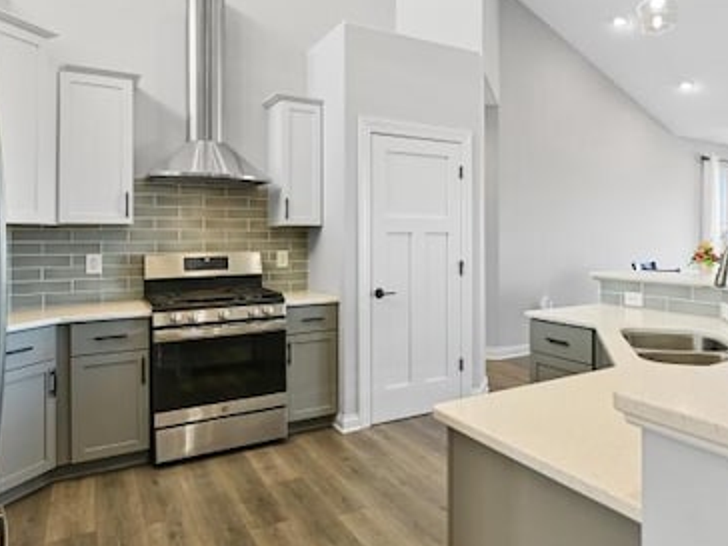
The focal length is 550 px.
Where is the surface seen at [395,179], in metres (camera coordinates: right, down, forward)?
(0.24, -0.66, 3.84)

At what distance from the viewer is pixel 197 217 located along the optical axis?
13.3 feet

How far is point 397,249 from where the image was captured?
3.85 m

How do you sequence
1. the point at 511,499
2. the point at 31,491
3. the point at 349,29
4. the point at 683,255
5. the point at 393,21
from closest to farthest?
the point at 511,499
the point at 31,491
the point at 349,29
the point at 393,21
the point at 683,255

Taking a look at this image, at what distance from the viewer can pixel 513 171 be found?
18.6 ft

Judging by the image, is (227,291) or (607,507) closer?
(607,507)

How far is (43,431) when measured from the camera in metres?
3.08

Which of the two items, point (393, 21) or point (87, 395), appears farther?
point (393, 21)

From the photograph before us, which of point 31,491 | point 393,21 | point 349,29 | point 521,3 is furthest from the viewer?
point 521,3

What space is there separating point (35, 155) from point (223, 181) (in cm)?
108

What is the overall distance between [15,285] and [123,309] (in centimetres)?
66

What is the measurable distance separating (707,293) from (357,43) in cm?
266

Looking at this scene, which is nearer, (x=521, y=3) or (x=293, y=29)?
(x=293, y=29)

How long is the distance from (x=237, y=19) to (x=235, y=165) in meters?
1.23

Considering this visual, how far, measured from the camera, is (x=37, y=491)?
3094mm

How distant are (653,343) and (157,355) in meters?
2.64

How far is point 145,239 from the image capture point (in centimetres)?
390

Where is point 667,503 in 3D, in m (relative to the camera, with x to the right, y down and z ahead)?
(0.39, 0.29, 0.68)

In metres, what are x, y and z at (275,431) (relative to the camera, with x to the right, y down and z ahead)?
(-0.51, 0.95, 3.56)

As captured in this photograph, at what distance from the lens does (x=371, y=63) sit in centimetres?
373

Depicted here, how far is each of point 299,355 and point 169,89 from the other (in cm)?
203

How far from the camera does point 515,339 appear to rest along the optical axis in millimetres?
5752

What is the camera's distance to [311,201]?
13.0 ft
